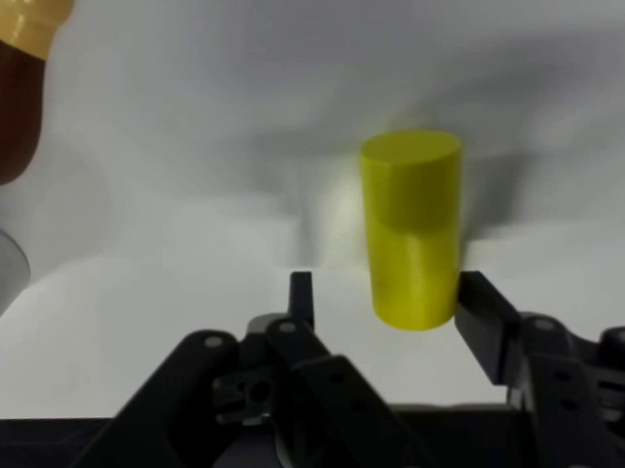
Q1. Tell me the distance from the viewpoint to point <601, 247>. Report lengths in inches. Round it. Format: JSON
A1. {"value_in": 7}

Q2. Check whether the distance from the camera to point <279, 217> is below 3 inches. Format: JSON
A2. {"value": false}

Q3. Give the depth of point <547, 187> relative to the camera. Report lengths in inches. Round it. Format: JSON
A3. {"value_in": 7}

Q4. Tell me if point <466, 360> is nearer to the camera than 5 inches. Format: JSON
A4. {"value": false}

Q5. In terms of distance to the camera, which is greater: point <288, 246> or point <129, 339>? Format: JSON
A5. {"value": "point <129, 339>"}

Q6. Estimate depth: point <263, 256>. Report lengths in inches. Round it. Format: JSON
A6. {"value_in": 7}

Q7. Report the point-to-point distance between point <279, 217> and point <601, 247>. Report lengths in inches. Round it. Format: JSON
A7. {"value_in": 5}

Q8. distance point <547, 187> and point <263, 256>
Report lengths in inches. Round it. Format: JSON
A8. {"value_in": 4}

